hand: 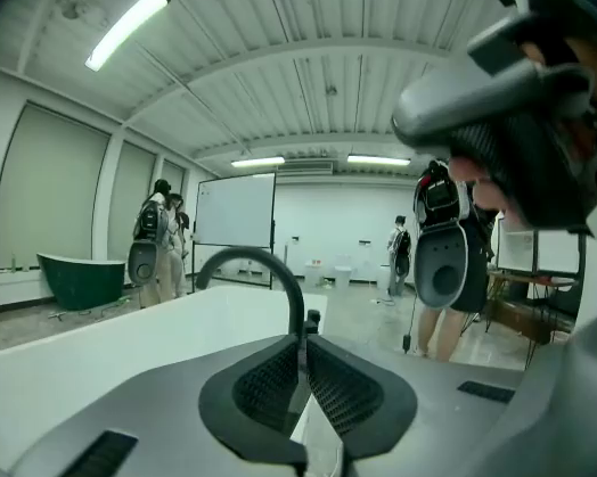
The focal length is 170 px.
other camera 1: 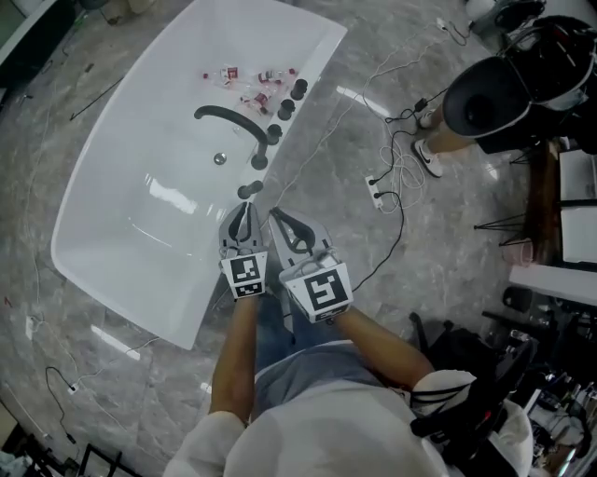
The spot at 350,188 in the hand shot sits 5.4 meters from the camera.
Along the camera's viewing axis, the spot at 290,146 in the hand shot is 4.1 meters out.
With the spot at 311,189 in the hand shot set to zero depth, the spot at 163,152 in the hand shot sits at -2.0 meters.
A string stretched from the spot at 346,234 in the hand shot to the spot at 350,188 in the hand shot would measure 1.5 meters.
